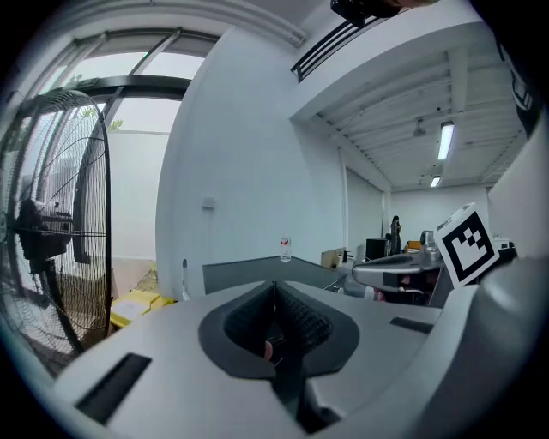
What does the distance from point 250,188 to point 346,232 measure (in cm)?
176.0

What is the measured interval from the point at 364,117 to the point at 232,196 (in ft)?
7.403

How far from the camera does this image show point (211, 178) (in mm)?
1005

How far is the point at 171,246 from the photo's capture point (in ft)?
2.702

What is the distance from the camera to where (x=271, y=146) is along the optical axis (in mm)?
1328

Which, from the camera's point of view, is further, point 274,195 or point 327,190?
point 327,190

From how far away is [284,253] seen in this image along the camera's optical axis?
84.1cm

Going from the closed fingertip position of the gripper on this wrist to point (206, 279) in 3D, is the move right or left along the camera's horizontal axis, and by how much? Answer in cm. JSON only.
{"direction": "left", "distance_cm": 35.1}

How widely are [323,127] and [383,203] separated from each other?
419.4 cm

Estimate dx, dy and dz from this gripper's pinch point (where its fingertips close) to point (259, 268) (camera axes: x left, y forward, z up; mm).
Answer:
(97, 636, -258)

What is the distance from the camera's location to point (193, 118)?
897mm

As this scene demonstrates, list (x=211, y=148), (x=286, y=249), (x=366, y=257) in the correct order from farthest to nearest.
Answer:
(x=366, y=257) > (x=211, y=148) > (x=286, y=249)

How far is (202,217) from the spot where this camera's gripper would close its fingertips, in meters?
1.034

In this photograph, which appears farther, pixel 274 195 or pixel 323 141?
pixel 323 141

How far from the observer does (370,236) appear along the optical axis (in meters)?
3.113

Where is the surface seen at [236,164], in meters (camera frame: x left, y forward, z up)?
(0.350, 1.121, 0.489)

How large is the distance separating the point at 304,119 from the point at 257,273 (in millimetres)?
1852

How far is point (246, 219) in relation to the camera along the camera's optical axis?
1.163 m

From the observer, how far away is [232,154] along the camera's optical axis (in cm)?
110.4

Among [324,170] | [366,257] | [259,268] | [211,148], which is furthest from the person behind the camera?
[366,257]

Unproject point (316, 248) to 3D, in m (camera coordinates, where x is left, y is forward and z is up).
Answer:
(-0.565, 1.646, -0.413)

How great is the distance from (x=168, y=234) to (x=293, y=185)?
1.313m

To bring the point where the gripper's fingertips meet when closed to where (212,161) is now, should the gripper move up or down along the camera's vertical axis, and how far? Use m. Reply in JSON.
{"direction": "up", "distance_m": 0.534}

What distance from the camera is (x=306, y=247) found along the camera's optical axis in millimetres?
1546

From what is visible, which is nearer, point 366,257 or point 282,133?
point 282,133

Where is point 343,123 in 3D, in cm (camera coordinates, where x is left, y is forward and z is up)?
(-114.4, 171.5, 156.0)

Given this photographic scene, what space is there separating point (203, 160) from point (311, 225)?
4.526 ft
